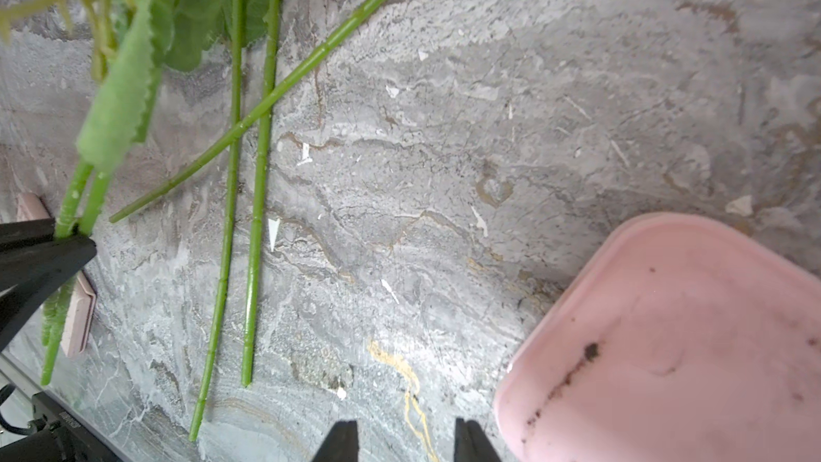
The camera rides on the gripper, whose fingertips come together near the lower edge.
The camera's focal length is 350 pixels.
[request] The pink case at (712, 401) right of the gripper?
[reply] yes
